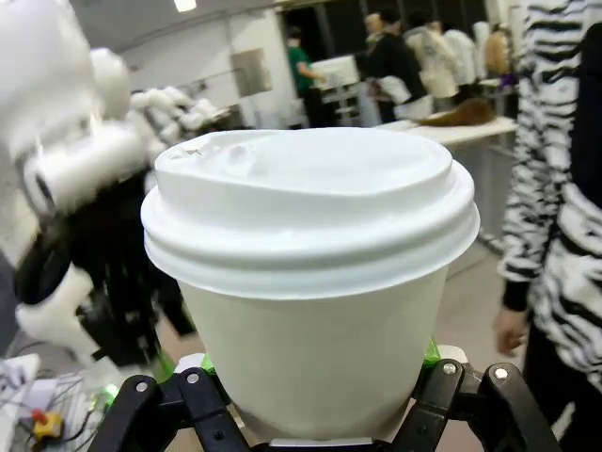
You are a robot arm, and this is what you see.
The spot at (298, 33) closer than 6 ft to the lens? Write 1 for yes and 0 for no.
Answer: 0
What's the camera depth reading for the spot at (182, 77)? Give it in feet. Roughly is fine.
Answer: 18 ft
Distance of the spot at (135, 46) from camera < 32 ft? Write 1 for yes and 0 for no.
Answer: 1
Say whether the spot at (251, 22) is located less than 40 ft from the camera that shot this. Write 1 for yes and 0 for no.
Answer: 1
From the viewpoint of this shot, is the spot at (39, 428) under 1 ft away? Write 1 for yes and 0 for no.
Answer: 0
